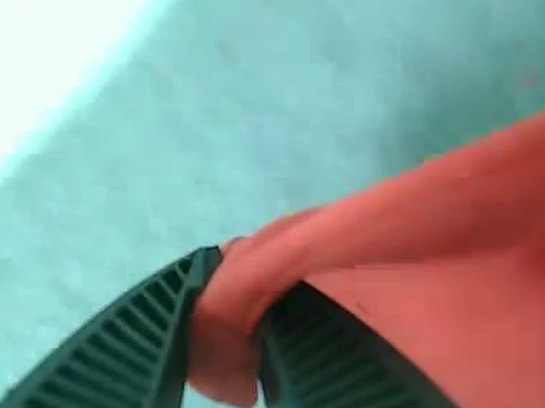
Query: If I'm looking through this camera, how far away is the spot at (501, 67)?
Result: 23.2 cm, roughly.
Query: What is the depth separation between the spot at (214, 304) and the spot at (296, 56), the farther of the two?
Result: About 16.3 cm.
Query: Looking at this photo, is the spot at (481, 134) or the spot at (40, 186) farther from where the picture was taken?
Result: The more distant is the spot at (40, 186).
Query: Who's closer to the camera, the spot at (93, 13) or the spot at (417, 157)?
Result: The spot at (417, 157), it seems.
